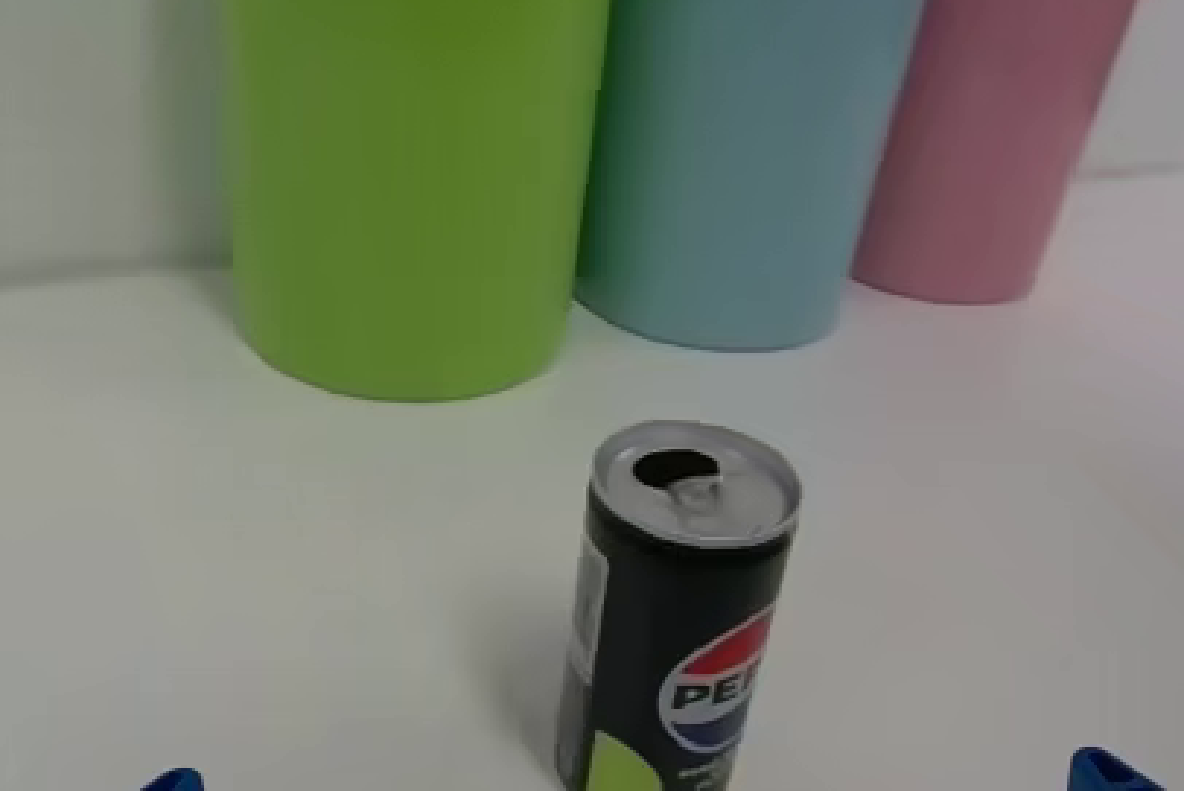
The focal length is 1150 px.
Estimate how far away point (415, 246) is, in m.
0.451
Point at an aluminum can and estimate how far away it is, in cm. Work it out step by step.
Pixel: (686, 626)
Edges: (569, 616), (766, 642)
Span in pixels = sqrt((766 - 569)**2 + (642 - 616)**2) = 199 px
Actual span ~ 5.0 cm
Distance from the camera = focal length * actual span / span in pixels = 1150 * 5.0 / 199 = 28.9 cm
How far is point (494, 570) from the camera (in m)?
0.403
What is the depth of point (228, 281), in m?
0.558
